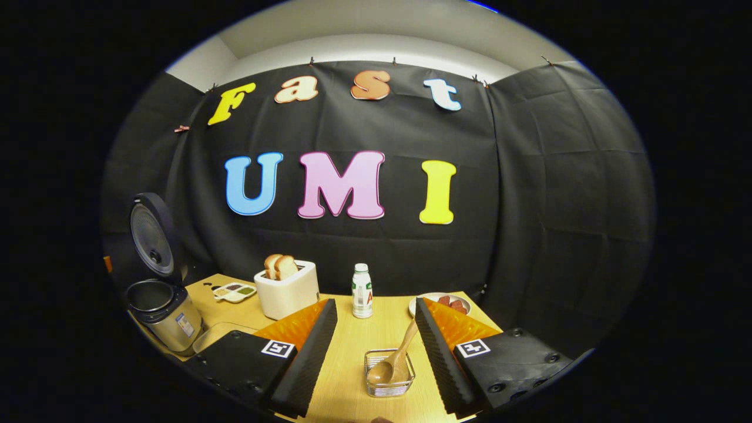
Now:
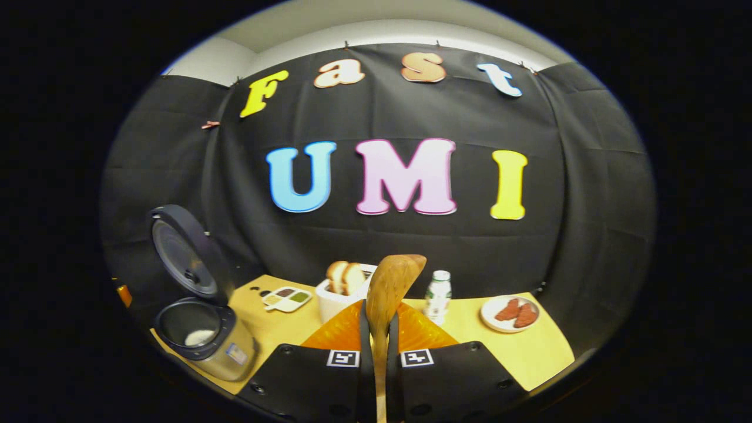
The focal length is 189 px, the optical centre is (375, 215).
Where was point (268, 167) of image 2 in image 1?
[225, 173]
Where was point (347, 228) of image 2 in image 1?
[289, 230]
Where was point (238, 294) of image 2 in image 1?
[192, 287]
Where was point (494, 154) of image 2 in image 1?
[424, 164]
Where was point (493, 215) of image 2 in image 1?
[422, 219]
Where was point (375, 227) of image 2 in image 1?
[312, 229]
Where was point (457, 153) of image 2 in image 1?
[387, 164]
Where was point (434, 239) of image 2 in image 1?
[366, 242]
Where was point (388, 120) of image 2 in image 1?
[330, 135]
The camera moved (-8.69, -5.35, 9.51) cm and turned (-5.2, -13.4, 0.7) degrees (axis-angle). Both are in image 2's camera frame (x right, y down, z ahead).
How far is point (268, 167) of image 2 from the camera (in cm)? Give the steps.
Match in image 1: (225, 173)
Lens distortion: too large to triangulate
Depth by eye ≈ 73.3 cm
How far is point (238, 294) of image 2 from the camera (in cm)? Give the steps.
Match in image 1: (192, 287)
Lens distortion: too large to triangulate
Depth by eye ≈ 55.1 cm
